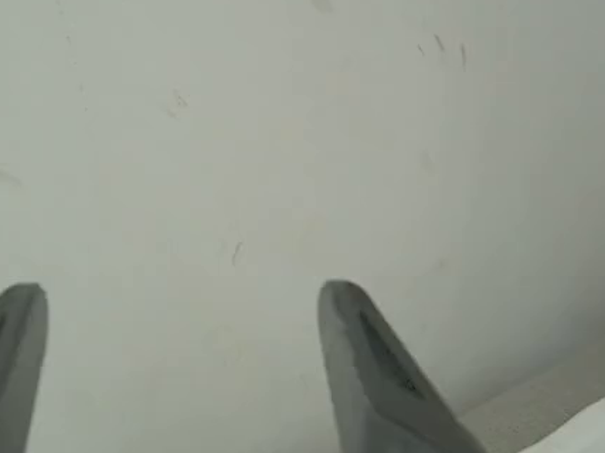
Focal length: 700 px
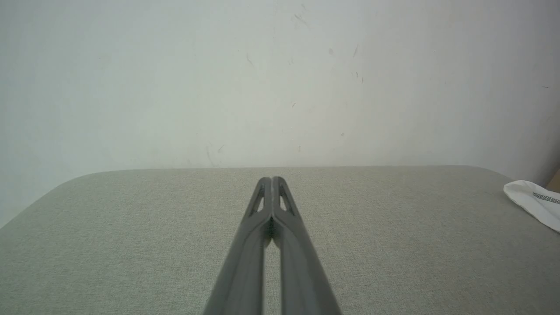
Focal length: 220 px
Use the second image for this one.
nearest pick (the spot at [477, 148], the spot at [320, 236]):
The spot at [320, 236].
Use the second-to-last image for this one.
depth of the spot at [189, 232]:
40.6 cm.
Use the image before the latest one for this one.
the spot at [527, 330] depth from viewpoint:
58.3 cm.
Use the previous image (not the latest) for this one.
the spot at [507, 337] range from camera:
57.8 cm.
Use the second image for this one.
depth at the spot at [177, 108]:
54.9 cm.
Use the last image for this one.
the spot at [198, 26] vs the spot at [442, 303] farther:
The spot at [198, 26].
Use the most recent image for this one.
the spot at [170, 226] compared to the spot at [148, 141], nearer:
The spot at [170, 226].
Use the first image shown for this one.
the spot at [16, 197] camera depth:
35.0 cm.
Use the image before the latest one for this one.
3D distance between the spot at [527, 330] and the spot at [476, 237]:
11.5 cm.
